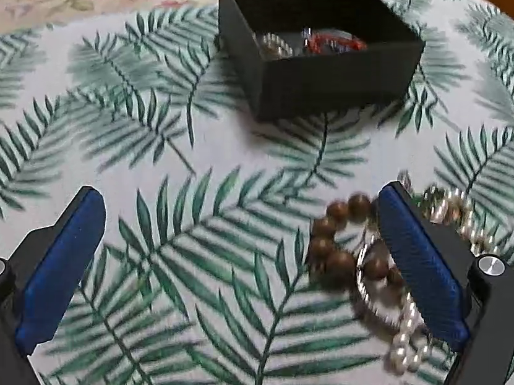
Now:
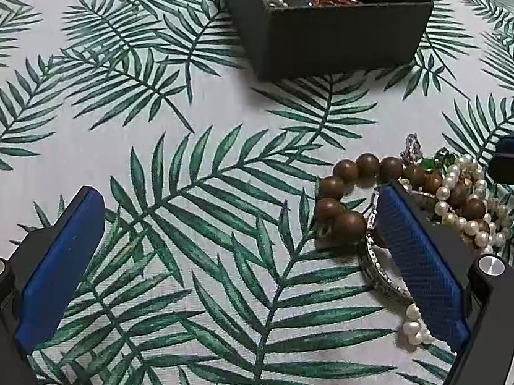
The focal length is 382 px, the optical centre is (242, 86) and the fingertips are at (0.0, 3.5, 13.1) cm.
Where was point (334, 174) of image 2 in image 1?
[327, 214]
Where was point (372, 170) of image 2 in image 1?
[363, 210]
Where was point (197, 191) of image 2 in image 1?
[199, 231]
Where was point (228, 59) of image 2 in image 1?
[227, 100]
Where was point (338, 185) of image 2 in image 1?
[331, 224]
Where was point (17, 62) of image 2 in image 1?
[25, 102]
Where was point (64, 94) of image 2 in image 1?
[71, 136]
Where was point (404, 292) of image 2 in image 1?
[391, 323]
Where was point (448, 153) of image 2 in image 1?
[437, 189]
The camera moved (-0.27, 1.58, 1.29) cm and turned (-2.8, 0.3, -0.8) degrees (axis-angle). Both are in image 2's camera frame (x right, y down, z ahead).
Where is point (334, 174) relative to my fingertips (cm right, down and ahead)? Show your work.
In image 1: (327, 214)
Lens distortion: too large to triangulate
Estimated depth: about 19.3 cm
Right of the camera: about 4.9 cm
Down from the camera: about 4.7 cm
Offset = (right, down, depth) - fingertips = (4.9, 4.7, 19.3) - (0.0, 3.5, 13.1) = (4.9, 1.2, 6.2) cm
Would closing now pinch that exact spot? no
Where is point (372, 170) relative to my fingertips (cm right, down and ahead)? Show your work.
In image 1: (363, 210)
Lens distortion: too large to triangulate
Estimated depth: about 19.3 cm
Right of the camera: about 7.0 cm
Down from the camera: about 4.5 cm
Offset = (right, down, depth) - fingertips = (7.0, 4.5, 19.3) - (0.0, 3.5, 13.1) = (7.0, 1.0, 6.2) cm
Would closing now pinch that exact spot? no
